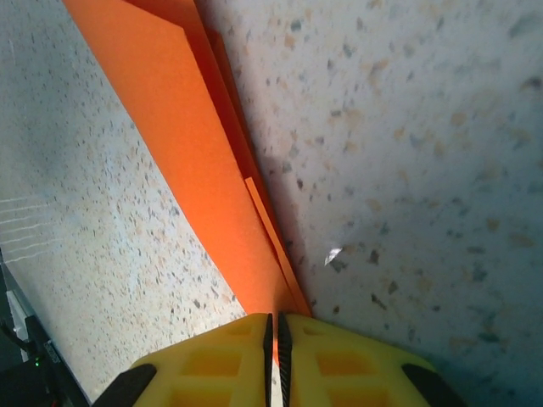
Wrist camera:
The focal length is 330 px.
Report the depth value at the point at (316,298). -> ~8.5 centimetres
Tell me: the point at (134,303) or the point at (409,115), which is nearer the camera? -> the point at (409,115)
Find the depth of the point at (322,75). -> ~7.1 centimetres
